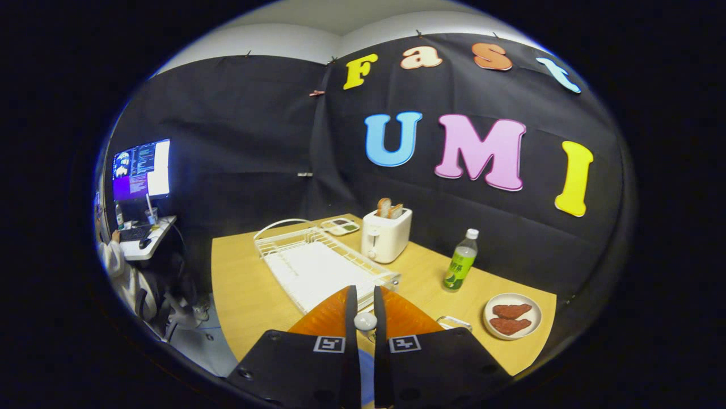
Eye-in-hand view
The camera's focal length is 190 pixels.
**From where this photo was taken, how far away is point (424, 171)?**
Along the camera's viewing axis, point (424, 171) is 28.7 inches out.

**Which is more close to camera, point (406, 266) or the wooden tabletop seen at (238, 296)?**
Between point (406, 266) and the wooden tabletop seen at (238, 296), the lens is nearest to the wooden tabletop seen at (238, 296).

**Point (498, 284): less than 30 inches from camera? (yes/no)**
Yes.

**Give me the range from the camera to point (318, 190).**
The z-distance from the camera to point (318, 190) is 46.7 inches.

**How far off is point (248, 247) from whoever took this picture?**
The range from the camera to point (248, 247) is 23.2 inches.

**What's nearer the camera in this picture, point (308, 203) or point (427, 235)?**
Looking at point (308, 203) and point (427, 235), what sits nearer the lens is point (427, 235).

